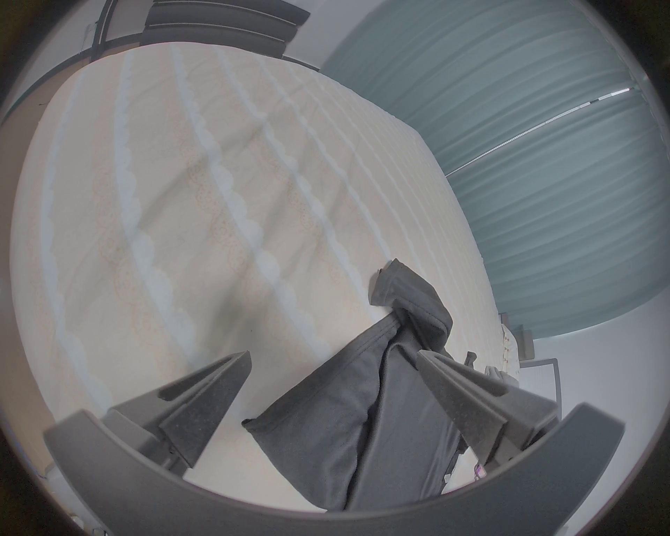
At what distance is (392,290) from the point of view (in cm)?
18.1

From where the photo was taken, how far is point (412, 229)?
1.034ft

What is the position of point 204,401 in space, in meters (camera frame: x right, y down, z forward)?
(-0.049, 0.050, 0.049)

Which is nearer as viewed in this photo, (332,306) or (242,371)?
(242,371)

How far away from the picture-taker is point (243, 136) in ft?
0.480

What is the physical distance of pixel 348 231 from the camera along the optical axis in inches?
7.91

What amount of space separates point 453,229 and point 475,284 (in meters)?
0.230

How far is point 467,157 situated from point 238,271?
1.558m

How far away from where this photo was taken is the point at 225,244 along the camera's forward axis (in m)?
0.117

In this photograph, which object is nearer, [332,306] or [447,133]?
[332,306]

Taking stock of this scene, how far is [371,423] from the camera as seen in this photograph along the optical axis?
139mm

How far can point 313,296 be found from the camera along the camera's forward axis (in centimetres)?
15.1

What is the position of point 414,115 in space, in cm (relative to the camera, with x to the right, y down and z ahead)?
(62.3, -119.3, 107.2)

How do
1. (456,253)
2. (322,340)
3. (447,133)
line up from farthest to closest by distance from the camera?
(447,133)
(456,253)
(322,340)

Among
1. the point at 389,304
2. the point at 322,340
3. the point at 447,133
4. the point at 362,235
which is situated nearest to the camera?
the point at 322,340

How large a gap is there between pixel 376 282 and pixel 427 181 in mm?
542

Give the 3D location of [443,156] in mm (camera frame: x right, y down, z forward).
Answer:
(818, -838, 1091)

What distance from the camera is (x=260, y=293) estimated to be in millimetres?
125

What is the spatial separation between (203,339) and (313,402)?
0.296 ft

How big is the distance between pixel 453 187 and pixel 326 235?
4.774 ft

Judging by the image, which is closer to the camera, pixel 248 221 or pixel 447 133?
pixel 248 221

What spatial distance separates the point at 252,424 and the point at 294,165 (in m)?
0.230

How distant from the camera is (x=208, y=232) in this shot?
111mm
